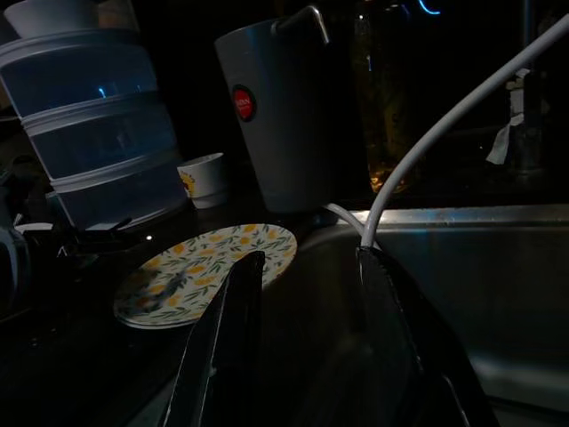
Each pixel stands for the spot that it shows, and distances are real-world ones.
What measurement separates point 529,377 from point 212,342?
462 mm

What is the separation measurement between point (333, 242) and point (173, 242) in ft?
0.708

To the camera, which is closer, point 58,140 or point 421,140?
point 421,140

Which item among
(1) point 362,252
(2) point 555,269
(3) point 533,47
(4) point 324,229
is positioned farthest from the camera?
(4) point 324,229

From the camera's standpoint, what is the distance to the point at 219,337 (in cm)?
7.1

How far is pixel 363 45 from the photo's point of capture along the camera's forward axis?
1.314 ft

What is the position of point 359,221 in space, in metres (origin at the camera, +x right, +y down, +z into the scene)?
(0.091, 0.023, 0.449)

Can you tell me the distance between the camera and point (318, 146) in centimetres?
45.6

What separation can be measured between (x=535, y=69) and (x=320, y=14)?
223mm

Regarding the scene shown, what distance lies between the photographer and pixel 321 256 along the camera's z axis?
0.451 metres

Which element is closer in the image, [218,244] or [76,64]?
[218,244]

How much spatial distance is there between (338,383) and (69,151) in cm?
51.7

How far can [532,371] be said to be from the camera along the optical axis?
39.5 cm

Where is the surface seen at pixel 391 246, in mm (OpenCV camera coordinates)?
(127, 54, 432)

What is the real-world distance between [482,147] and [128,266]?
45.8 centimetres

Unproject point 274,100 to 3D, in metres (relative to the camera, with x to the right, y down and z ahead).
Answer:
(-0.015, -0.123, 0.433)

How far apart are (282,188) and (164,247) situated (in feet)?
0.574

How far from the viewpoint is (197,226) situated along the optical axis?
52.7cm

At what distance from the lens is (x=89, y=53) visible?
546 mm

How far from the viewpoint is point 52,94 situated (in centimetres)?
53.8

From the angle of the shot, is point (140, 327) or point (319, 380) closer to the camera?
point (140, 327)

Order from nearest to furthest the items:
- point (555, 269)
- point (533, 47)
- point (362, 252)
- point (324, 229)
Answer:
point (362, 252) < point (533, 47) < point (555, 269) < point (324, 229)

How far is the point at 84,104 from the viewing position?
536 mm
